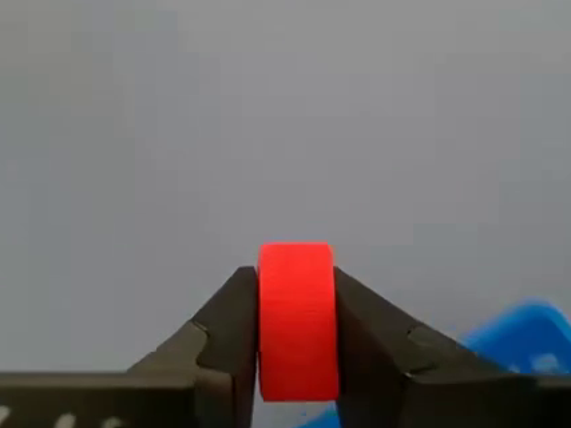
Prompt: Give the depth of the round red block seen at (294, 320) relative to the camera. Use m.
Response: 0.09 m

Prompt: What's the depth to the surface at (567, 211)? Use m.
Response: 0.25 m

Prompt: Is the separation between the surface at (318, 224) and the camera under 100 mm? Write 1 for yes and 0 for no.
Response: 0

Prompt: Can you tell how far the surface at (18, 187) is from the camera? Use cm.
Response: 28 cm

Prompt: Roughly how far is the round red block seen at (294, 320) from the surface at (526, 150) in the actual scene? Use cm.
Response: 24 cm

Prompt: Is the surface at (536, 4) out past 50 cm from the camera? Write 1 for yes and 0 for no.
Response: 0

